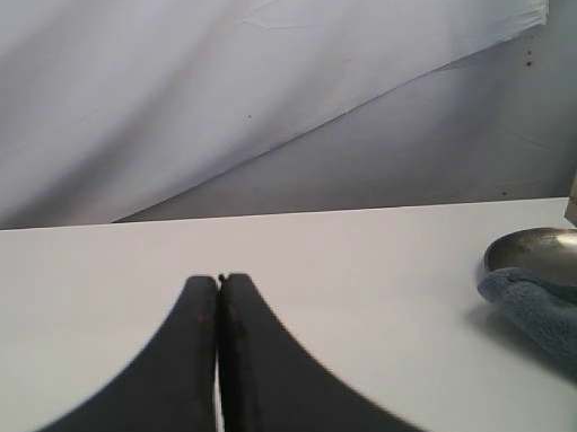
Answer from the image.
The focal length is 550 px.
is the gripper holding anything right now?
no, nothing
How much lateral travel brings the tool tip in line with the towel at (539, 305)? Don't use digits.
Right: twenty centimetres.
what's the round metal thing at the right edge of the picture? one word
bowl
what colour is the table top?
white
